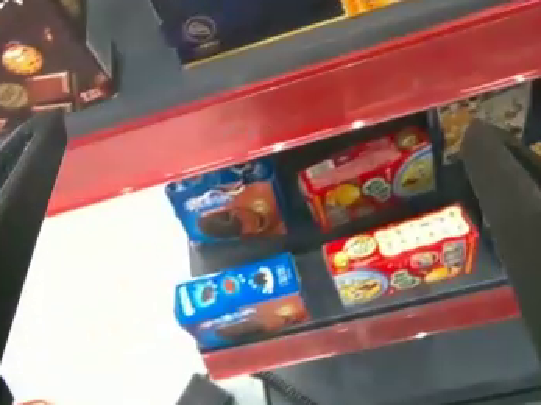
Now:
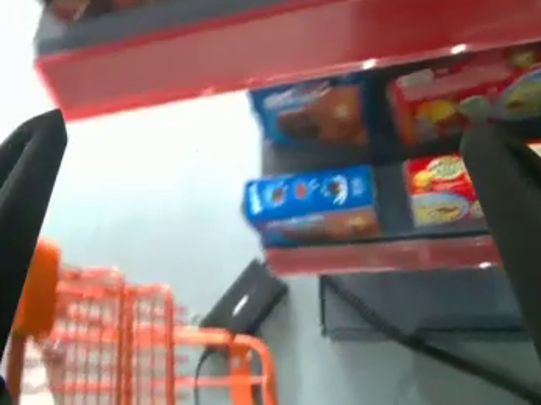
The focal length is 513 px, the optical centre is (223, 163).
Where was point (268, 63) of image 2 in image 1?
[186, 157]
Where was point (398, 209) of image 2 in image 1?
[324, 293]
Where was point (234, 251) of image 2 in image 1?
[173, 367]
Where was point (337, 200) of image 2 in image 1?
[265, 290]
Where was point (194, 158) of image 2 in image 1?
[122, 275]
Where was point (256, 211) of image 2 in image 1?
[188, 313]
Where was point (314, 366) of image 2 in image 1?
out of view
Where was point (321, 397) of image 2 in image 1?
out of view
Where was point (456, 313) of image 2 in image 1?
[401, 396]
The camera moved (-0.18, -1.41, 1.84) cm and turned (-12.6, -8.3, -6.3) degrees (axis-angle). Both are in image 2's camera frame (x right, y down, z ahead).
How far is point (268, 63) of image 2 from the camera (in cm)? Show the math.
Match in image 1: (186, 157)
Lens distortion: small
Corrected for the turn = (186, 157) rotated by (12.6, 8.3, 6.3) degrees = (268, 42)
Parallax in y = 42 - 63 = -21 px
Pixels from centre = 42 - 163 = -121 px
Depth = (focal length * move down - pixels from centre * move ahead) / parallax = (513 * (-1.41) - (-121) * 1.84) / (-21) = (-723.33 - (-222.64)) / (-21) = -500.69 / (-21) = 23.8 cm
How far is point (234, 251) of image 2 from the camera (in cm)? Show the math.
Match in image 1: (173, 367)
Lens distortion: small
Corrected for the turn = (173, 367) rotated by (12.6, 8.3, 6.3) degrees = (234, 242)
Parallax in y = 242 - 251 = -9 px, too small to triangulate
Depth by eye ≈ 110.0 cm
